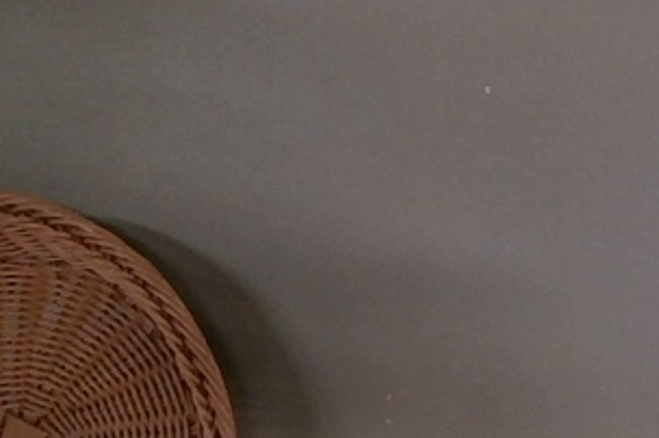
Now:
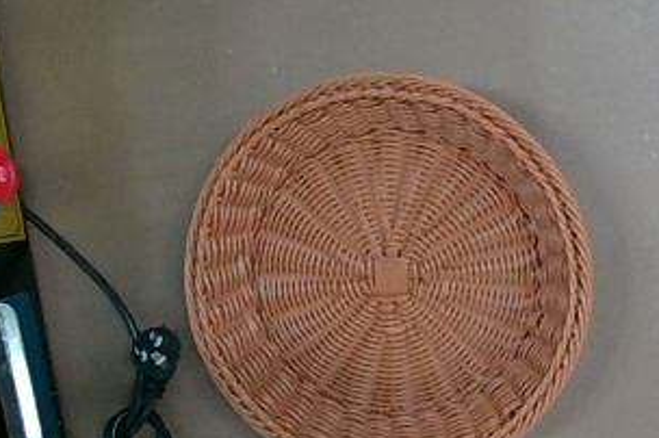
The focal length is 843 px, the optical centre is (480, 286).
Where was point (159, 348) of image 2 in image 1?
out of view
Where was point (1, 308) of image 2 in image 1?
out of view
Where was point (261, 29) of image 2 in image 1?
out of view
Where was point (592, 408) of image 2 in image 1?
out of view
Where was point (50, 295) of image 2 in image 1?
out of view
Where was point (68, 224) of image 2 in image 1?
out of view
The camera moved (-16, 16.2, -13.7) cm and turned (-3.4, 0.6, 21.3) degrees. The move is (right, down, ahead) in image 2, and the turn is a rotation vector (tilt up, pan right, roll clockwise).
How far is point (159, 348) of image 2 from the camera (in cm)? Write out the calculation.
In image 1: out of view, so can't triangulate
Depth by eye ≈ 64.3 cm
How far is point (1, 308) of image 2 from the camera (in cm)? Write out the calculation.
In image 1: out of view, so can't triangulate
Depth by eye ≈ 56.4 cm
